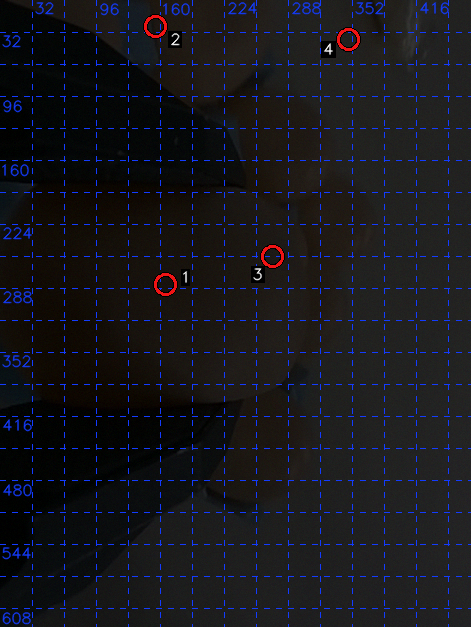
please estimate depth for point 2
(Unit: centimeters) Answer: 17.4 centimetres
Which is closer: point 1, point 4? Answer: Point 1
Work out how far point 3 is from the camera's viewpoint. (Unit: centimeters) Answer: 9.3 centimetres
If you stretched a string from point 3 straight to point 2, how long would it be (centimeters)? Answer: 11.4 centimetres
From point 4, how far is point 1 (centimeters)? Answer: 30.1 centimetres
